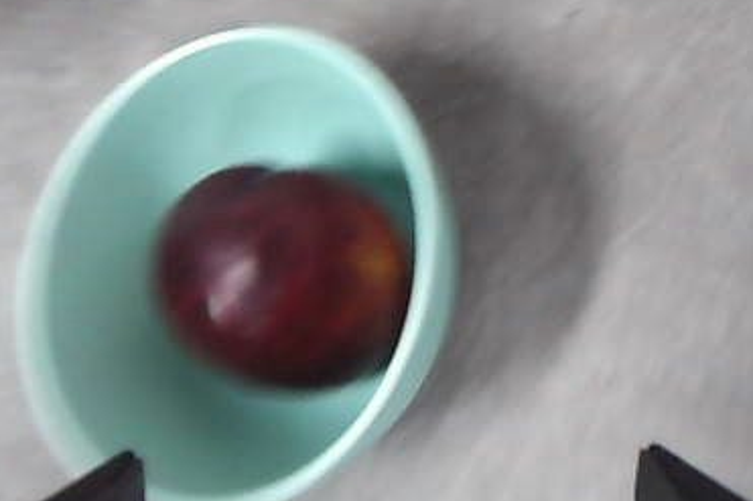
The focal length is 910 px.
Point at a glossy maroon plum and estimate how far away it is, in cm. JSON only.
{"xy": [281, 266], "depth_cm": 21.9}
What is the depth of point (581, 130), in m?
0.247
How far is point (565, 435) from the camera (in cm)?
23.3
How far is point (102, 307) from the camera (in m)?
0.256
